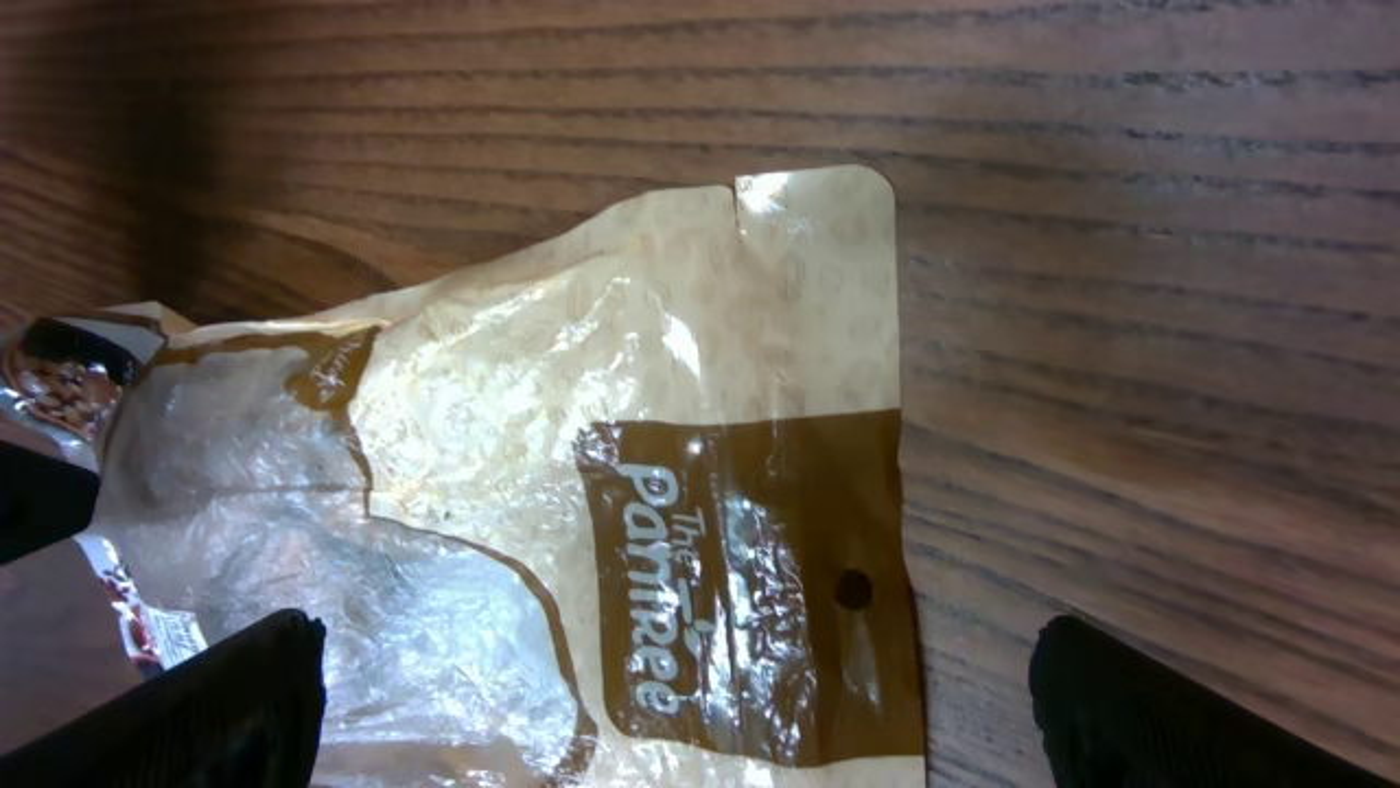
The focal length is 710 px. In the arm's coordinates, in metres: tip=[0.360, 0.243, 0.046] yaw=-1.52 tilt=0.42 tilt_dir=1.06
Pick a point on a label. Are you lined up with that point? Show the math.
Label: at (760, 649)
Where the gripper would land: (775, 532)
Gap right in the image: about -0.002 m
Gap up in the image: about -0.024 m
Image right, in the arm's axes = (cos(yaw), sin(yaw)) = (cos(-1.52), sin(-1.52)) = (0.051, -0.999)
Image up, in the arm's axes = (-sin(yaw), cos(yaw)) = (0.999, 0.051)
Move = gap right * image right + gap up * image up = -0.002 * (0.051, -0.999) + (-0.024) * (0.999, 0.051) = (-0.024, 0.001) m
New position = tip + move = (0.360, 0.243) + (-0.024, 0.001) = (0.336, 0.244) m
Distance to move = sqrt((-0.024)^2 + 0.001^2) = 0.024 m
Lined up (within 0.02 m)? 0.024 >= 0.02, so no
